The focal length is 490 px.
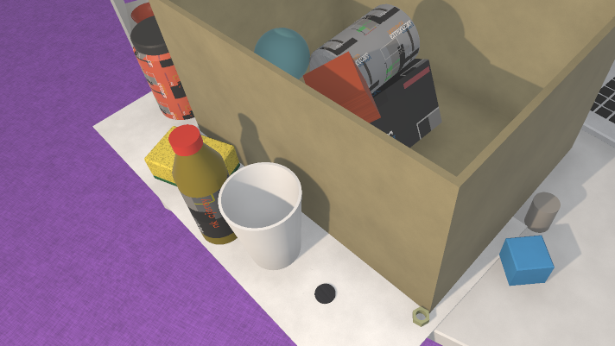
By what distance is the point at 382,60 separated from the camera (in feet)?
1.68

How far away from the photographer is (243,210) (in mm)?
541

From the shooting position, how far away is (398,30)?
522mm

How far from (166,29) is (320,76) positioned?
209 mm

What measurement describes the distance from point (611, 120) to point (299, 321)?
47.5 centimetres

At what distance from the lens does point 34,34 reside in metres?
2.41

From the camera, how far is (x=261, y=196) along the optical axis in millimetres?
547

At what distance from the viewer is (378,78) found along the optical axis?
1.700 ft

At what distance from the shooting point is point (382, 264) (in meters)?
0.52

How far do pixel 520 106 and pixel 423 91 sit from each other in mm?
140

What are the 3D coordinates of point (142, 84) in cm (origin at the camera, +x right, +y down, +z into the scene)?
(-70.1, -37.8, 209.6)

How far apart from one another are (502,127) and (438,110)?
9.8 centimetres

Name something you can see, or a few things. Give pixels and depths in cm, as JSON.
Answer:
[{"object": "bottle", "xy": [200, 182], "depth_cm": 49.2}, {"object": "block", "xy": [526, 260], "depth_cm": 48.9}, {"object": "cylinder", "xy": [542, 212], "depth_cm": 52.2}, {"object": "nut", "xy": [424, 313], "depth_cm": 50.0}]

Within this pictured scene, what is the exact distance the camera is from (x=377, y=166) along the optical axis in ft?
1.30

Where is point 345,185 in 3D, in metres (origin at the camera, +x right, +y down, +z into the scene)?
(0.036, 0.011, 0.462)
